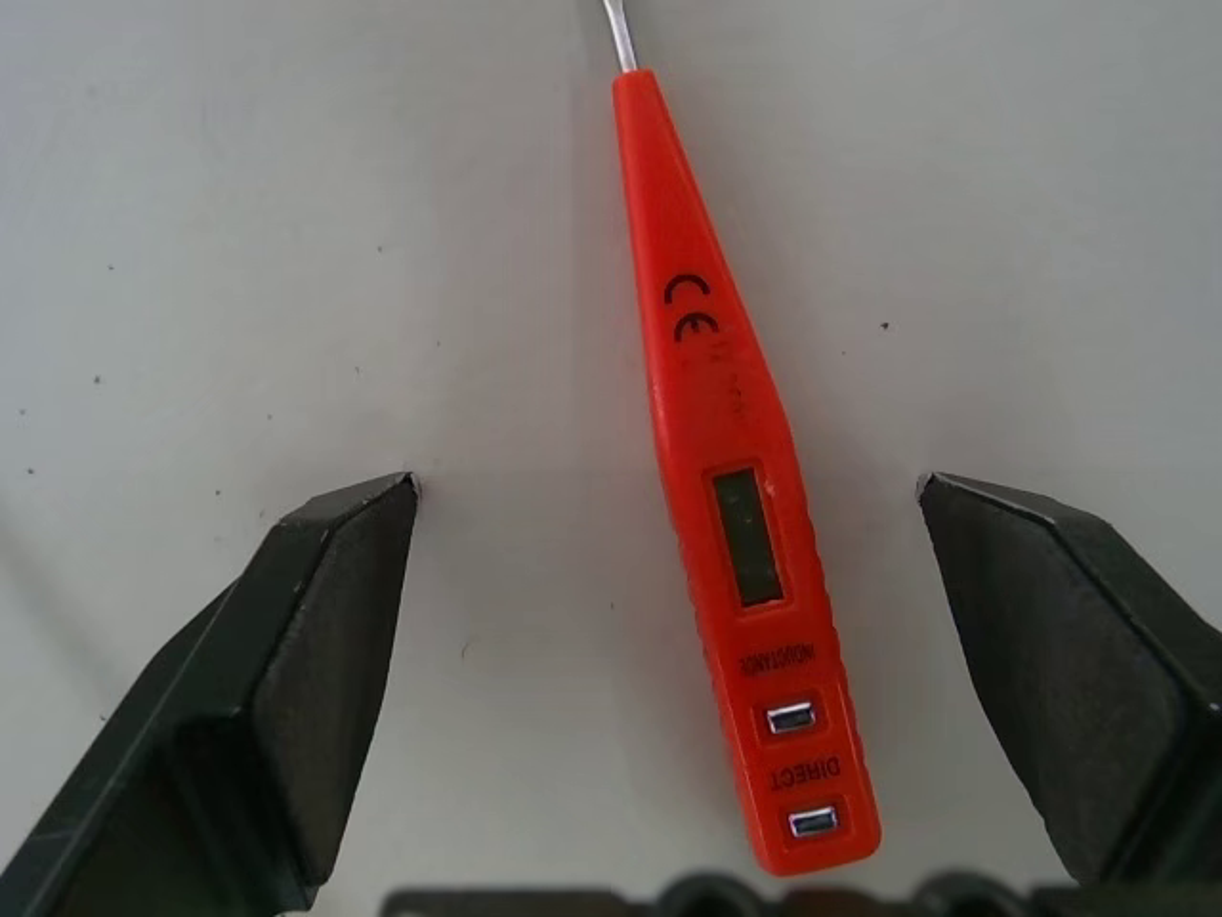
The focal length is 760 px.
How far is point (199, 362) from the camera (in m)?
0.098
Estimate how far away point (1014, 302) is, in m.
0.098
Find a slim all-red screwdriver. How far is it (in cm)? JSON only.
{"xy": [736, 505], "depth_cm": 8.9}
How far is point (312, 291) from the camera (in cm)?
9.7
